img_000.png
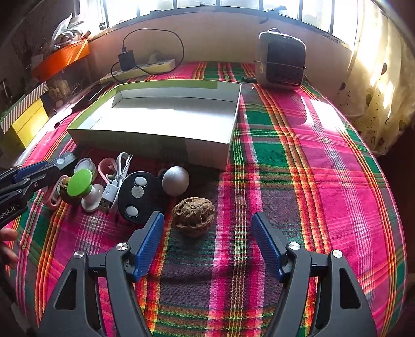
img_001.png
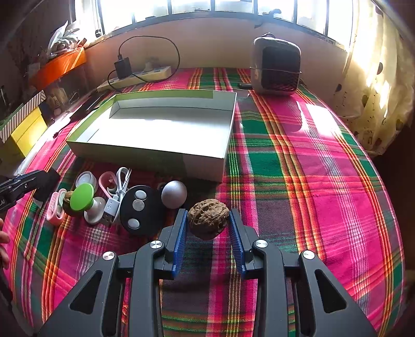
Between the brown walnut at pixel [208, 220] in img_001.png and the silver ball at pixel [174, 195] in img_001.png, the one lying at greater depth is the silver ball.
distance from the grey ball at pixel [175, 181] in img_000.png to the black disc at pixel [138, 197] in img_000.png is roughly 3.4 cm
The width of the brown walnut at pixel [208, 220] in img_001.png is 3.1 cm.
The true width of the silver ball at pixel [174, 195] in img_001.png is 2.2 cm.
